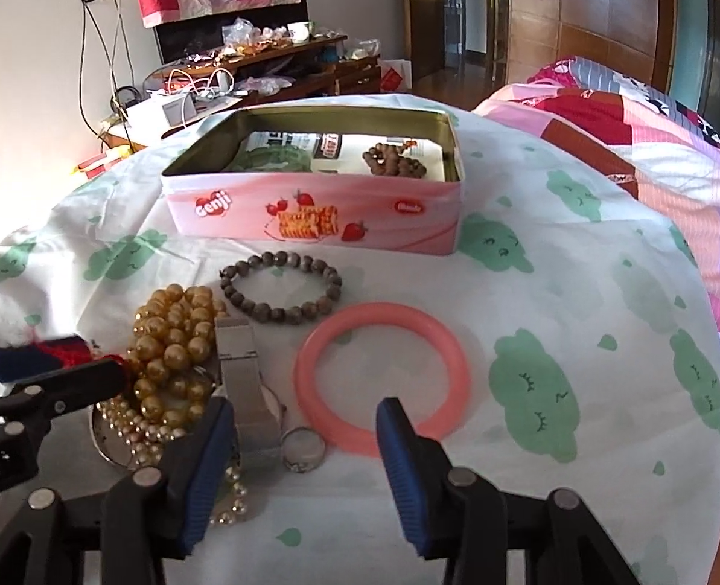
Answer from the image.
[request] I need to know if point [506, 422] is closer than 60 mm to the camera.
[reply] no
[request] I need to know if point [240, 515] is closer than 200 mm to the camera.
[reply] yes
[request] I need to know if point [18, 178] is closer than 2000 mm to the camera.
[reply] yes
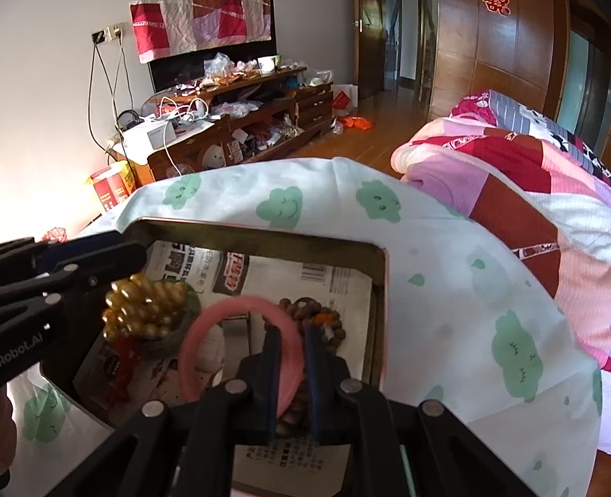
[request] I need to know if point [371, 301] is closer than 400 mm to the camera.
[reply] yes
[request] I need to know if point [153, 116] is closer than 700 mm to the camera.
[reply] no
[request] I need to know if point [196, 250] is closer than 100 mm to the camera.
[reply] no
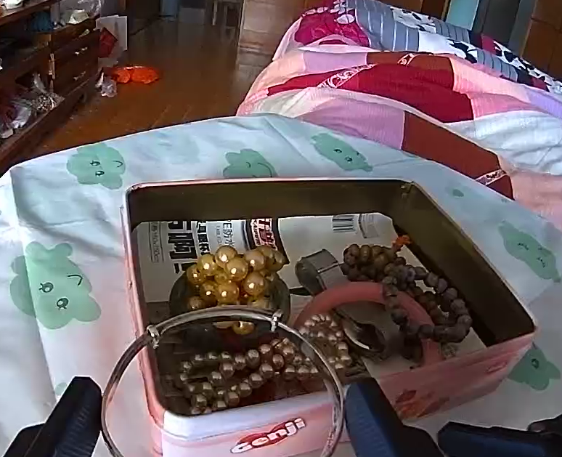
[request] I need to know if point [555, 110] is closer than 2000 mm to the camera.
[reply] yes
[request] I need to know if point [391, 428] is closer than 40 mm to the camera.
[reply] no
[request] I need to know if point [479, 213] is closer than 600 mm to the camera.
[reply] yes
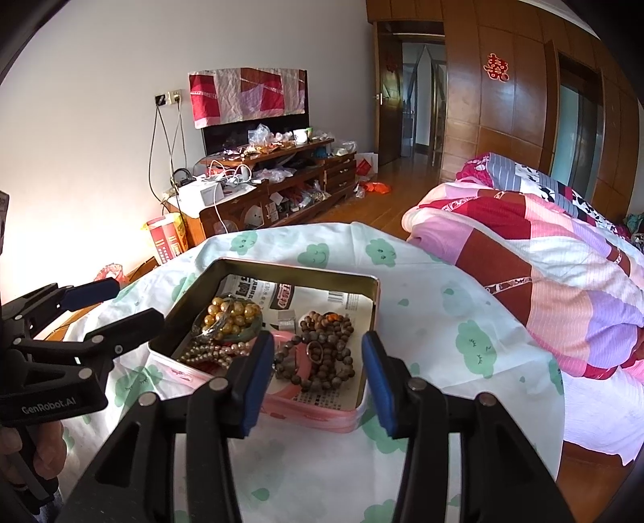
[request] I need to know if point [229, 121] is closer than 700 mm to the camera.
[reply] no
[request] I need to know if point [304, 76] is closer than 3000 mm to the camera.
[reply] yes
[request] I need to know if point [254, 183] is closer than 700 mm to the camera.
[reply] no
